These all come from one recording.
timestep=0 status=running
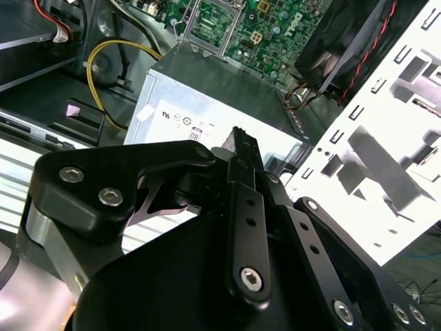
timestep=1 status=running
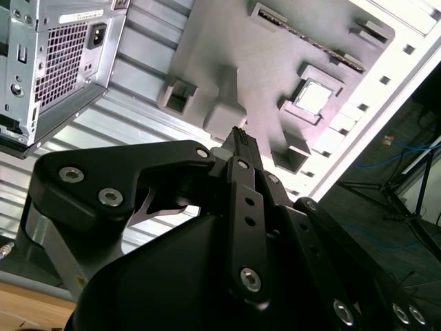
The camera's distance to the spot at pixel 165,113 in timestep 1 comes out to 37.3 cm.
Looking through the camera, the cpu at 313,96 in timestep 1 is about 33.3 cm away.
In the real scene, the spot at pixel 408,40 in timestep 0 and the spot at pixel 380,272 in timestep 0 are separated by 15.2 cm, point to point.
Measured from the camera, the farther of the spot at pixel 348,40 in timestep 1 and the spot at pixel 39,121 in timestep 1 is the spot at pixel 348,40 in timestep 1.
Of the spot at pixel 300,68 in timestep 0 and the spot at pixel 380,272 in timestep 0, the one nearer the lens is the spot at pixel 380,272 in timestep 0.
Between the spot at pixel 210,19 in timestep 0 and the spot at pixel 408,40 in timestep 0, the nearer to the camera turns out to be the spot at pixel 408,40 in timestep 0.
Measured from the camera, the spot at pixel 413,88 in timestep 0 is 34.4 cm away.
